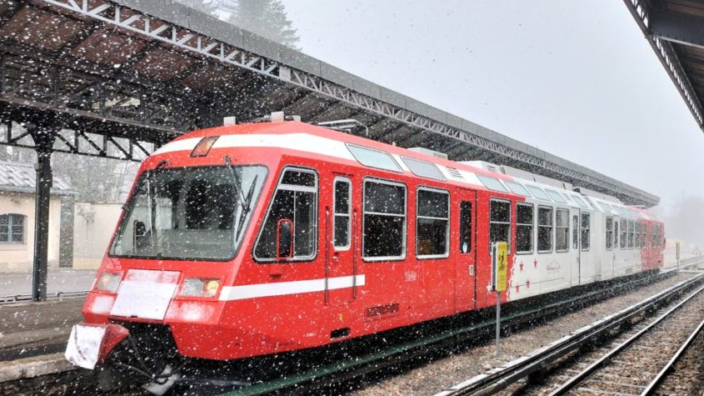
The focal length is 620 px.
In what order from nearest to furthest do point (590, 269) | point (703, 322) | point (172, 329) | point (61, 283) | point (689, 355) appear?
point (172, 329)
point (689, 355)
point (703, 322)
point (590, 269)
point (61, 283)

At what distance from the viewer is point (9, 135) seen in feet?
43.3

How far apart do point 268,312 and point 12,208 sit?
2219 cm

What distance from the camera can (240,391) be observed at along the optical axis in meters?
6.47

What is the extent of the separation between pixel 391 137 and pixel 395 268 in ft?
35.2

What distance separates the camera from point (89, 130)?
1343cm

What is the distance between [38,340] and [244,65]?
5.92 metres

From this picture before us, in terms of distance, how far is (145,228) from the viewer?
706 cm

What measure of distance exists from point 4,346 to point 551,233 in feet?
34.9

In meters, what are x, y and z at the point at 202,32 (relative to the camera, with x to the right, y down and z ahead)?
(-2.62, -2.91, 10.94)

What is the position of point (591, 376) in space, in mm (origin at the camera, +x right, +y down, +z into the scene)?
(3401, 2527, 8634)

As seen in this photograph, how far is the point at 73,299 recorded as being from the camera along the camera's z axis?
597 inches

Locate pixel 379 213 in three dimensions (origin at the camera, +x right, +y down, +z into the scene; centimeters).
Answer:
(36, 20, 806)

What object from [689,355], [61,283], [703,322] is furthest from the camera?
[61,283]

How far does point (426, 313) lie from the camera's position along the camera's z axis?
900 cm

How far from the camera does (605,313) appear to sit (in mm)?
15062

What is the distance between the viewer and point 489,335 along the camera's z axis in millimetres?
11214

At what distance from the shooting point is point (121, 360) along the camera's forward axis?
250 inches

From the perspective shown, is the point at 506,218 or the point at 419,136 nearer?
the point at 506,218

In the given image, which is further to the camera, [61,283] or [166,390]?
[61,283]

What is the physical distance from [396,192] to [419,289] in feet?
4.84

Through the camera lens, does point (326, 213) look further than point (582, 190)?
No

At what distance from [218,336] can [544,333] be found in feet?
26.3
